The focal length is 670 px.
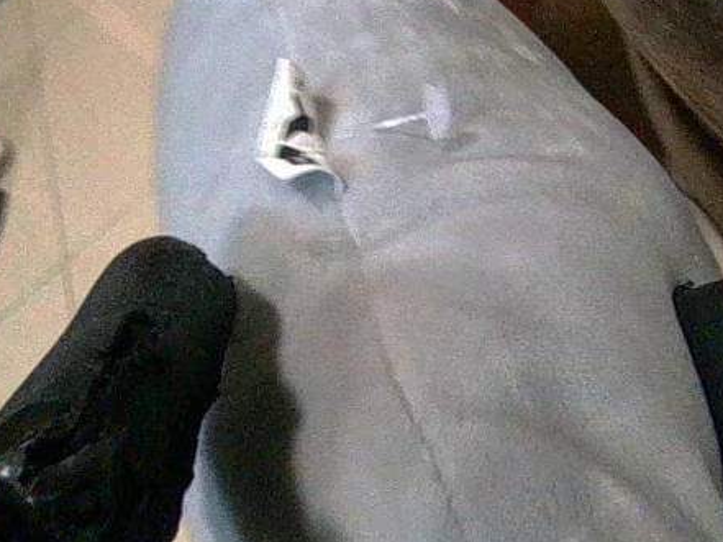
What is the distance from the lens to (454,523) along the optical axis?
0.070 meters

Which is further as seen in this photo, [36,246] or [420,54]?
[36,246]

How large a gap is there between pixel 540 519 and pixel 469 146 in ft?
0.207

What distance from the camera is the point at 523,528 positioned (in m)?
0.069

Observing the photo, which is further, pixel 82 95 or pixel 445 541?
pixel 82 95

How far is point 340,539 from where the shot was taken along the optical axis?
7.9cm

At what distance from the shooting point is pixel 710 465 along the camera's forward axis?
7.9 centimetres

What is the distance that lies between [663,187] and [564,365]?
0.198 ft

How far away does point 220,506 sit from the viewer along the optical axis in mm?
94

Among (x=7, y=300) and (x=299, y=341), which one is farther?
(x=7, y=300)

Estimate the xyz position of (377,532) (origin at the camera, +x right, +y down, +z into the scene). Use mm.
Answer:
(2, 29, 76)

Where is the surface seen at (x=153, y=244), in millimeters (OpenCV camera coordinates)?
(-29, -4, 96)

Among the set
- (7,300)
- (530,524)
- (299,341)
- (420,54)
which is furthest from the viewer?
(7,300)

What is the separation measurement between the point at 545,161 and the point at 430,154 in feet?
0.064

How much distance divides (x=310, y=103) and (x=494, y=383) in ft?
0.211

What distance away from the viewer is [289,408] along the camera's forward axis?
89mm

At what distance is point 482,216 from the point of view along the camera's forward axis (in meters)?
0.098

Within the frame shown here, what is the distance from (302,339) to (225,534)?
28mm

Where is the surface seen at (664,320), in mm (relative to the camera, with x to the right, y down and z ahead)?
(43, 7, 91)

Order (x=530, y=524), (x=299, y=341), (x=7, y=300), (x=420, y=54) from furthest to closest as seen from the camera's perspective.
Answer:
(x=7, y=300), (x=420, y=54), (x=299, y=341), (x=530, y=524)

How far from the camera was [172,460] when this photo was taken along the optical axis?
2.97 inches

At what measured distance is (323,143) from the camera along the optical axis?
0.370 ft
